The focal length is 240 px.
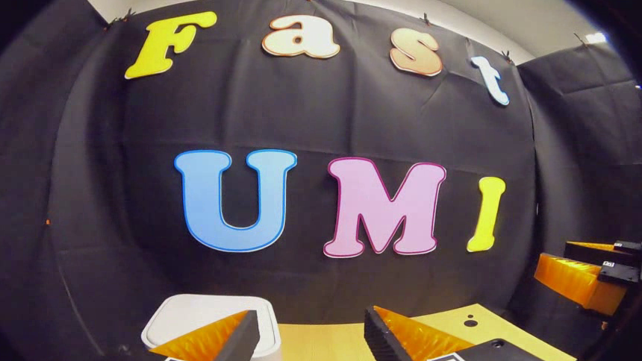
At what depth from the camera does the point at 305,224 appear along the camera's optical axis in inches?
24.91

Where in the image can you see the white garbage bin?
(190, 318)

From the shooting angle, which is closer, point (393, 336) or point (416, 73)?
point (393, 336)

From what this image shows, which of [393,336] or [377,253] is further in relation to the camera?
[377,253]

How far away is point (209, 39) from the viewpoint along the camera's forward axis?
59.6cm

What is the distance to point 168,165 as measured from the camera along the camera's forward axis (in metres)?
0.576

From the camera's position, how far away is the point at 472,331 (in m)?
0.549

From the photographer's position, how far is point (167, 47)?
22.43 inches

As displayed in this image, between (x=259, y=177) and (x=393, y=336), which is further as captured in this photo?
(x=259, y=177)

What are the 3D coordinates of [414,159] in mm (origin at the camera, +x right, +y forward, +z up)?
(275, 663, 75)

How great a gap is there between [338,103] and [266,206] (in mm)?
379

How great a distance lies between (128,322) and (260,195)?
30.78 inches

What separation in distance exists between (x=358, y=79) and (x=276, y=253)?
2.039 feet

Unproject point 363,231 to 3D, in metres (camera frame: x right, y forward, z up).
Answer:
(0.120, 0.652, -0.162)

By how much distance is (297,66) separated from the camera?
0.629 meters

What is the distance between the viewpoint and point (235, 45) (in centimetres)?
60.6

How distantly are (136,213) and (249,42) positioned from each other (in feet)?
2.295

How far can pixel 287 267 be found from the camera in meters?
0.637
